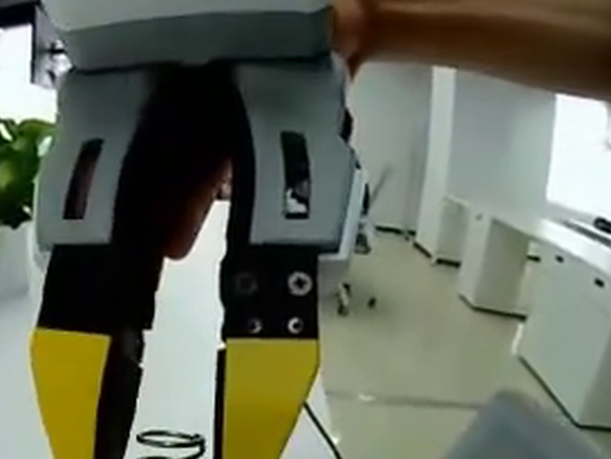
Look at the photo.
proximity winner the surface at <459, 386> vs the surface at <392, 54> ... the surface at <392, 54>
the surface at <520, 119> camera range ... 4.9 m
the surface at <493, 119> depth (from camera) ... 4.9 m
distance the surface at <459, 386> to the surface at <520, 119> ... 3.7 m
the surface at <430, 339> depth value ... 2.9 m
